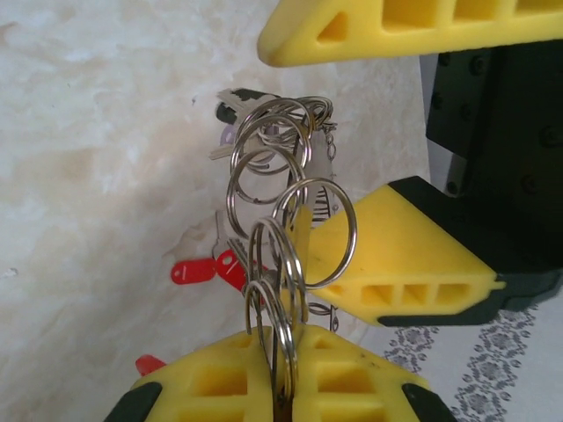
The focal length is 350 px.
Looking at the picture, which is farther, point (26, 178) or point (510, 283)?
point (26, 178)

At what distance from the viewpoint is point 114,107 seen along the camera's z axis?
0.788ft

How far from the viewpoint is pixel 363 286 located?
10.6cm

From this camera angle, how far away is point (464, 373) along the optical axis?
0.588m

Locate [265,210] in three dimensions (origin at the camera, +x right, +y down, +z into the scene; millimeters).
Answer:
(-18, -5, 378)

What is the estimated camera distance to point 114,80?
23.7 cm

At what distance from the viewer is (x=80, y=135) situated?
228mm

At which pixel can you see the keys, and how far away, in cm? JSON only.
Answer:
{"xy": [195, 272], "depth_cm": 31.8}

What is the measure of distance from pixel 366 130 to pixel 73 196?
39.6 centimetres

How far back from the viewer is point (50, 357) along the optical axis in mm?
243

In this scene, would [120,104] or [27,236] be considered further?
[120,104]

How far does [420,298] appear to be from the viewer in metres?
0.109

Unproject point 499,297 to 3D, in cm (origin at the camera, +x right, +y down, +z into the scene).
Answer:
(6.8, 2.6, 10.7)

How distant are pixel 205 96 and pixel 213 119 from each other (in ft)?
0.067

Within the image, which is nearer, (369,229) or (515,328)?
(369,229)

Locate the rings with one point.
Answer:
[284, 196]

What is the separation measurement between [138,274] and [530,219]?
0.869 ft

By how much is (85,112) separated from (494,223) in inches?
9.51

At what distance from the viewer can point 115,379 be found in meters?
0.284
